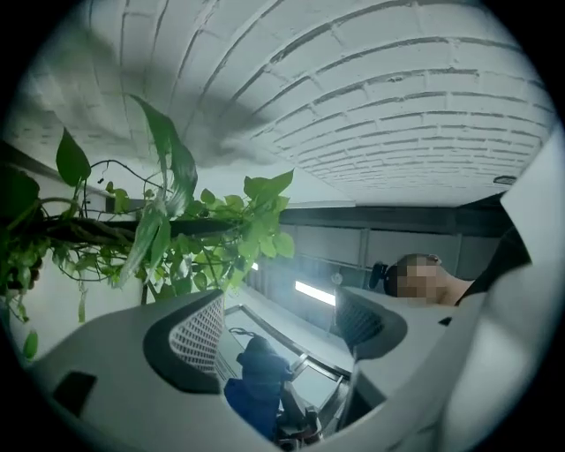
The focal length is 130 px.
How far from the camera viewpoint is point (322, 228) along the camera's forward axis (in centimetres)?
222.8

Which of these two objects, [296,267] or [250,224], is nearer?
[250,224]

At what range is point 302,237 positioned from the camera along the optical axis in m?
2.50

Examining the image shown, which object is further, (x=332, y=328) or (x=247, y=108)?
(x=332, y=328)

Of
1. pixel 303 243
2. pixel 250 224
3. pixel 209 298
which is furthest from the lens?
pixel 303 243

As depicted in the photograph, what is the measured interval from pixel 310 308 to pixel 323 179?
9.364 feet

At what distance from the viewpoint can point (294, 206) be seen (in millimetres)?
2139

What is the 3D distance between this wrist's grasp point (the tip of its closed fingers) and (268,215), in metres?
0.31

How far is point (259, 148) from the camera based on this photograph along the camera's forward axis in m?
0.48

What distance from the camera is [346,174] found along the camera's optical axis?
0.69m

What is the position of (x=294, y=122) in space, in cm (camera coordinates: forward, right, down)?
(32.3, 3.8, -29.1)

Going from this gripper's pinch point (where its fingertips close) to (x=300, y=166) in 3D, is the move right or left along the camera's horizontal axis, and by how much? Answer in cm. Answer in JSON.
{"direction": "right", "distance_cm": 9.2}

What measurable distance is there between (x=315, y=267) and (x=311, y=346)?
1.60 m

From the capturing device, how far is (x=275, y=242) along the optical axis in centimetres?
77.0

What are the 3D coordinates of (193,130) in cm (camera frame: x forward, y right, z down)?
(32.8, -27.8, -30.2)

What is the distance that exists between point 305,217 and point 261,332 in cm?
260.8

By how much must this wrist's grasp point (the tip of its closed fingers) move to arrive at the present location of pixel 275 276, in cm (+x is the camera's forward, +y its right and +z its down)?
(327.7, -14.1, 133.6)

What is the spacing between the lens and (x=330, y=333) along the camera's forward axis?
227.2cm

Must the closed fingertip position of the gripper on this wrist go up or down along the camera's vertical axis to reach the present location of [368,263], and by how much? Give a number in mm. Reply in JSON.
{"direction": "down", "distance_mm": 509}

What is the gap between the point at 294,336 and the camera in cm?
226.3

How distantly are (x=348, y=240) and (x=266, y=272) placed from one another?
2520mm

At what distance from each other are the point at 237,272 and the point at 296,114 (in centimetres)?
65.4

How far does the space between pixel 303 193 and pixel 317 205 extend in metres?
0.59

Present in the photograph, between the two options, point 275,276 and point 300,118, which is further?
point 275,276

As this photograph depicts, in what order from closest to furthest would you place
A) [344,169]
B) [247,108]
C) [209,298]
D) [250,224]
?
[209,298]
[247,108]
[250,224]
[344,169]

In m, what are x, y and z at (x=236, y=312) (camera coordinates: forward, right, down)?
(2.832, -1.097, 2.180)

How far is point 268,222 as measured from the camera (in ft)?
1.31
